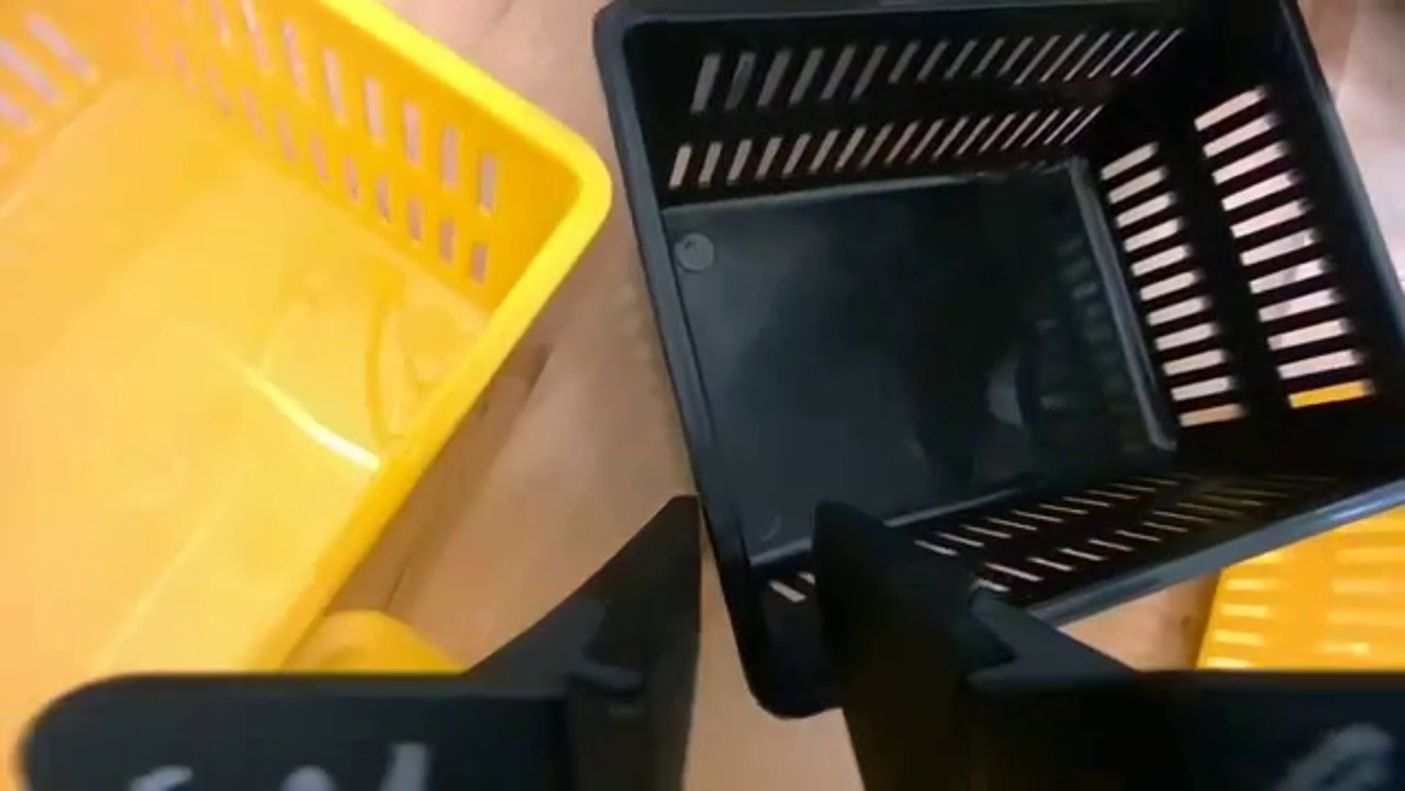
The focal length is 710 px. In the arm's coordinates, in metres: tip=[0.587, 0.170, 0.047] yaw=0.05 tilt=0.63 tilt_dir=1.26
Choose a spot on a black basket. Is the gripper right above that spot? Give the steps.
Black basket: at (967, 330)
Going straight down, the gripper lands at: (696, 530)
Offset right in the image ≈ 0.070 m
Offset up in the image ≈ 0.051 m
Image right, in the arm's axes = (cos(yaw), sin(yaw)) = (cos(0.05), sin(0.05)) = (0.999, 0.050)
Image up, in the arm's axes = (-sin(yaw), cos(yaw)) = (-0.050, 0.999)
Move = offset right × image right + offset up × image up = 0.070 × (0.999, 0.050) + 0.051 × (-0.050, 0.999) = (0.067, 0.054) m
New position = tip + move = (0.587, 0.170) + (0.067, 0.054) = (0.654, 0.224) m
Distance to move = √(0.067² + 0.054²) = 0.086 m
Lined up (within 0.02 m)? 0.086 ≥ 0.02, so no
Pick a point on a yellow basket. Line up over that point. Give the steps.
Yellow basket: at (242, 396)
Going straight down, the gripper lands at: (696, 530)
Offset right in the image ≈ -0.091 m
Offset up in the image ≈ 0.025 m
Image right, in the arm's axes = (cos(yaw), sin(yaw)) = (cos(0.05), sin(0.05)) = (0.999, 0.050)
Image up, in the arm's axes = (-sin(yaw), cos(yaw)) = (-0.050, 0.999)
Move = offset right × image right + offset up × image up = -0.091 × (0.999, 0.050) + 0.025 × (-0.050, 0.999) = (-0.092, 0.020) m
New position = tip + move = (0.587, 0.170) + (-0.092, 0.020) = (0.495, 0.190) m
Distance to move = √((-0.092)² + 0.020²) = 0.094 m
Lined up to begin with (within 0.02 m)? 0.094 ≥ 0.02, so no
